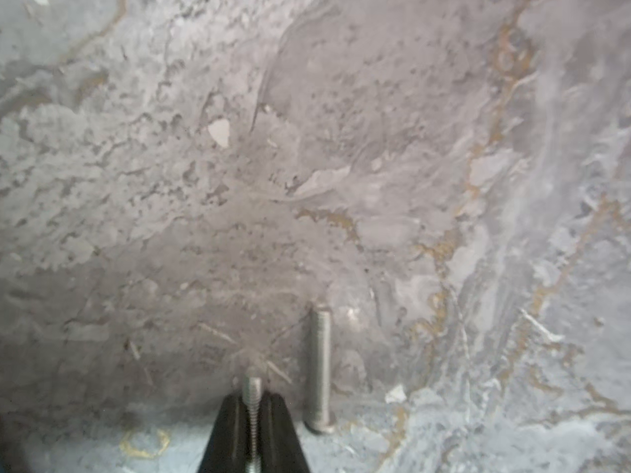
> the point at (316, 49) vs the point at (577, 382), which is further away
The point at (577, 382).
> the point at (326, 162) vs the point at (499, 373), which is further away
The point at (499, 373).
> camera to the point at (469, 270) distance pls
10.2 cm.
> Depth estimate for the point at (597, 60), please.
9.4 cm.
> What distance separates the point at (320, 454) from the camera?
10.7 cm.
